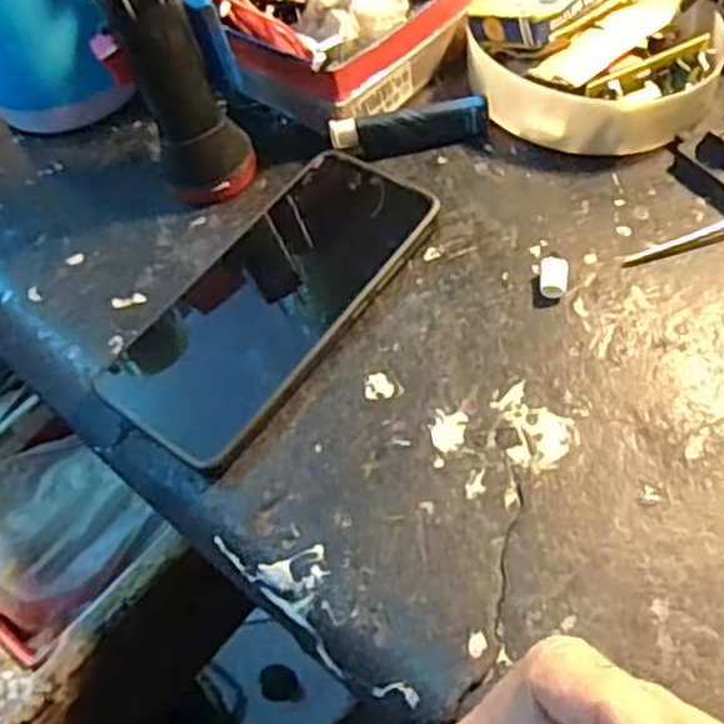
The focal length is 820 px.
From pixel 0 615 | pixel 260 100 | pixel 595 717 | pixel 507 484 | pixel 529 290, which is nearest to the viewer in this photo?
pixel 595 717

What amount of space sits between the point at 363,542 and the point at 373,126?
20.7cm

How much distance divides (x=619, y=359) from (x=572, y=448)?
0.045m

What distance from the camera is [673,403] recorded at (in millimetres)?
322

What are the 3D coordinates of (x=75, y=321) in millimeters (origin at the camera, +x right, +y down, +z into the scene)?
(-132, -20, 404)

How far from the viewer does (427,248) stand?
0.384 meters

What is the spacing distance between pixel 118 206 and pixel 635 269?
0.873ft

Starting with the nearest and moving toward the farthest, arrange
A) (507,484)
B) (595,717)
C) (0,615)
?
(595,717), (507,484), (0,615)

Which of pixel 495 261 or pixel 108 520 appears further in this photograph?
pixel 108 520

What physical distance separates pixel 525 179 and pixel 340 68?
0.107 metres

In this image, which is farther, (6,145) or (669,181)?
(6,145)

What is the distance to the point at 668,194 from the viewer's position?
0.380 metres

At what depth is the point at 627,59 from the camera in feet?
1.305

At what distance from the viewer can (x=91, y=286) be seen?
0.414 metres

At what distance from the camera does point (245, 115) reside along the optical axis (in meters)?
0.457

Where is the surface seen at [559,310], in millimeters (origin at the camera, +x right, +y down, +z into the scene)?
(86, -22, 352)

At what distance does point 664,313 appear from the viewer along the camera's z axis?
0.344 metres

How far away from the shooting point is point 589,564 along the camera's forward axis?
0.297m

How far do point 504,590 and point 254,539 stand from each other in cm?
9.8

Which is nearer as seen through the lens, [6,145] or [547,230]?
[547,230]

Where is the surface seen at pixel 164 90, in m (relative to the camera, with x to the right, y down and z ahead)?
(-0.088, -0.123, 0.371)

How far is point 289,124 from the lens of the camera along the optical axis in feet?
1.468

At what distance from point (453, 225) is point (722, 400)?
0.146 meters
